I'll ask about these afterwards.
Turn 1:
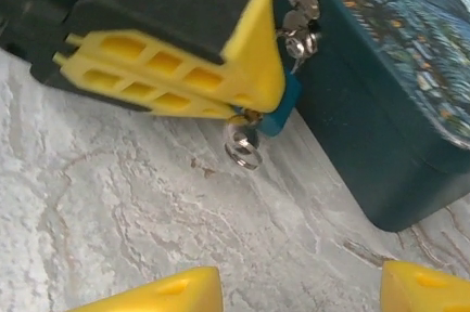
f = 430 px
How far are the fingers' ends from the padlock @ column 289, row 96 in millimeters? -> 79
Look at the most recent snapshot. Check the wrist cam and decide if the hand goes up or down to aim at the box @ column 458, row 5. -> up
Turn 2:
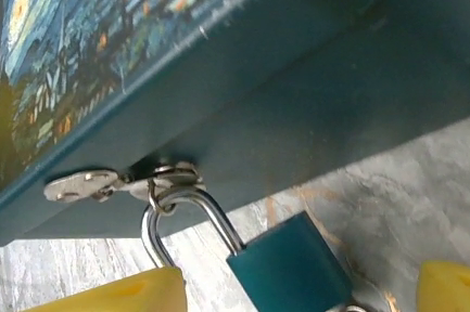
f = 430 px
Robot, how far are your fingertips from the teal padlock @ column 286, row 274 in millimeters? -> 13
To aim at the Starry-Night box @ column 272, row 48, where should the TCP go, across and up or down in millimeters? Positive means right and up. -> (-4, 56)
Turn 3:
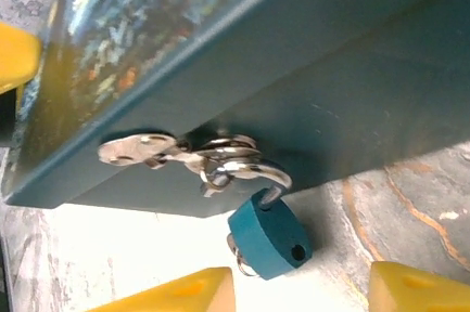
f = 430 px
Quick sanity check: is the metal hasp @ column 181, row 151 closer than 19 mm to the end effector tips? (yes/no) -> no
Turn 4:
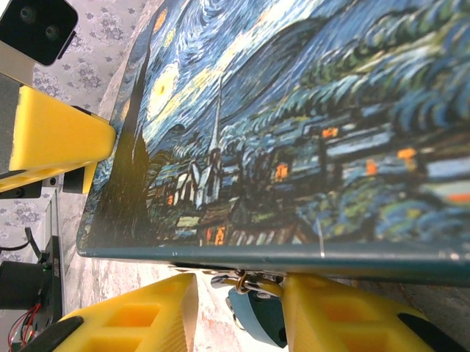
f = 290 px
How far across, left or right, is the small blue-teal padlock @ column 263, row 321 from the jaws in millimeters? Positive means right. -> 8
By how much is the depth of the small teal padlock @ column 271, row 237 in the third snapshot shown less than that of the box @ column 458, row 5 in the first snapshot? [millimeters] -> 40
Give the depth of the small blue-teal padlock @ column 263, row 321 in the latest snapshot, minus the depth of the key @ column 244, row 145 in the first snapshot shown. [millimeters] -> -47
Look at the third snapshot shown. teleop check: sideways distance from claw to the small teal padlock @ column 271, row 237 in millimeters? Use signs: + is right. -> -8
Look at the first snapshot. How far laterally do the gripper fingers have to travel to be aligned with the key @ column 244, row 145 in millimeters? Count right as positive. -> -19
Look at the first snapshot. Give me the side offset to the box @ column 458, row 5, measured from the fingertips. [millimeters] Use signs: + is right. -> 59
